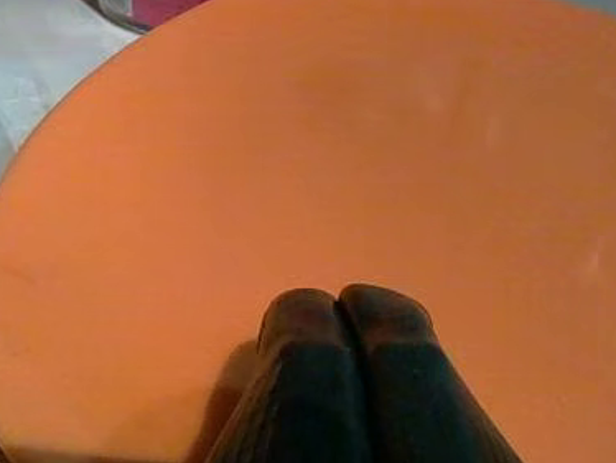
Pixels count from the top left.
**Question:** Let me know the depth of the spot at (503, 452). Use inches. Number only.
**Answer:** 2.6

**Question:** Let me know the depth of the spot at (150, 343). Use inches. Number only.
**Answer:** 4.2

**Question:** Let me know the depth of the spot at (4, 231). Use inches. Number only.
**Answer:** 5.1

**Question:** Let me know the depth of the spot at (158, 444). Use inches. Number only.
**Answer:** 3.8

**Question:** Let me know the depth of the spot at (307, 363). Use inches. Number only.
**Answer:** 2.8

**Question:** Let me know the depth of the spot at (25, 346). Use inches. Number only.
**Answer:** 4.2

